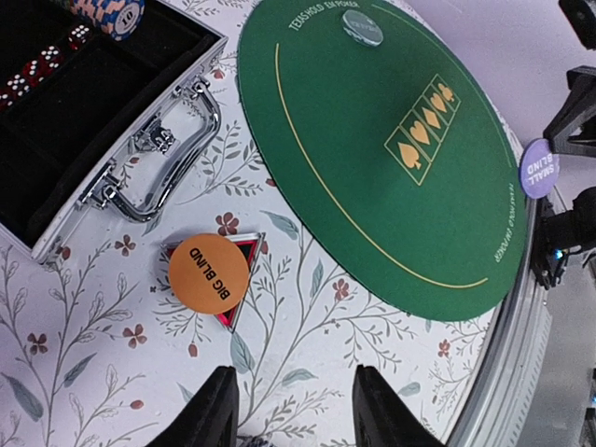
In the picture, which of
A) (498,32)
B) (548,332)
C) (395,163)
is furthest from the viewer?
(498,32)

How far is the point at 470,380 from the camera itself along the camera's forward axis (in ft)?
0.891

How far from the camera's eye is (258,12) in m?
0.280

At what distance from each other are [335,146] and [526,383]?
40.6 cm

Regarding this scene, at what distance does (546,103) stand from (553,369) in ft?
1.621

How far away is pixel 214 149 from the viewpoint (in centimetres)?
21.8

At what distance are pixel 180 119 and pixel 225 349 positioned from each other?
16.1 cm

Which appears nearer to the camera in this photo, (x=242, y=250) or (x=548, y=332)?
(x=242, y=250)

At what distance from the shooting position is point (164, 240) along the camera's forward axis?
186 mm

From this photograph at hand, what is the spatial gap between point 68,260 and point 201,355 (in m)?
0.099

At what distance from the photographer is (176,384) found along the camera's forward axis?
0.164m

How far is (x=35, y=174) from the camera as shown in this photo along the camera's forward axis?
0.143 meters

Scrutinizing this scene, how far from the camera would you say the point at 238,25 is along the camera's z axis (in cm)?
26.5

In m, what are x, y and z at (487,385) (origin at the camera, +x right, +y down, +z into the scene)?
(0.213, 0.183, 0.283)

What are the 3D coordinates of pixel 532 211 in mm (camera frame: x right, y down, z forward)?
(401, -19, 443)

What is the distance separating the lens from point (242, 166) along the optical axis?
22.5 cm

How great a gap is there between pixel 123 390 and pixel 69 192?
0.378ft

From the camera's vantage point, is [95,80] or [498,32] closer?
[95,80]

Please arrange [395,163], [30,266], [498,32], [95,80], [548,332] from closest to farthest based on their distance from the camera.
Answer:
[30,266] < [95,80] < [395,163] < [548,332] < [498,32]

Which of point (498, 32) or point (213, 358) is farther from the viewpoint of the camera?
point (498, 32)

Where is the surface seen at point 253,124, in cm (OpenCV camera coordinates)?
(-3.5, -7.7, 23.7)

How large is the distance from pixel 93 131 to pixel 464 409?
0.407 m

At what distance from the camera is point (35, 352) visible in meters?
0.130
